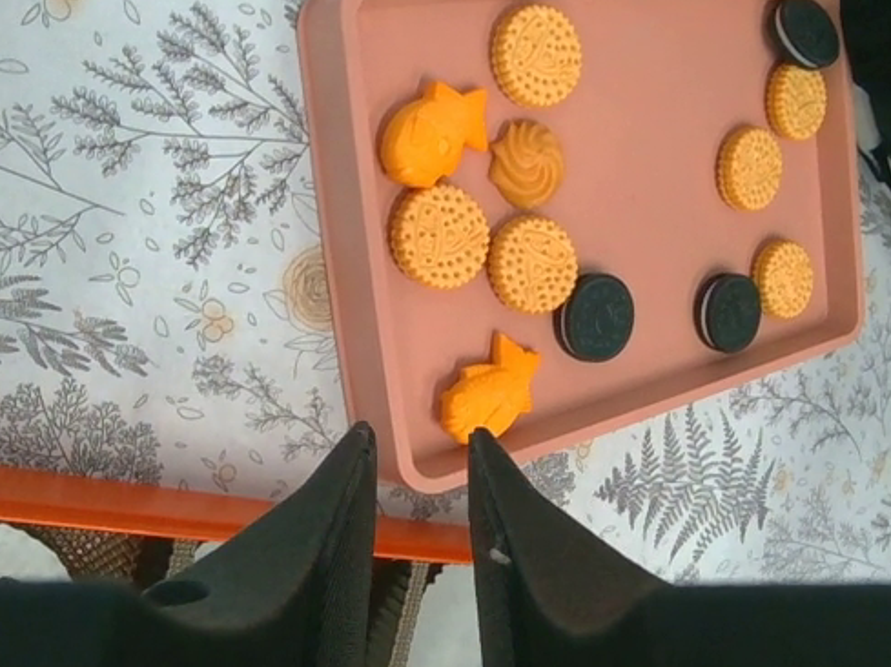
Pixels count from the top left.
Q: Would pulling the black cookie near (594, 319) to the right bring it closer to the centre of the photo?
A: No.
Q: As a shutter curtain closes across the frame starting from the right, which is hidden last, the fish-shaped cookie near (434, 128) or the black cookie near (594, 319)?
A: The fish-shaped cookie.
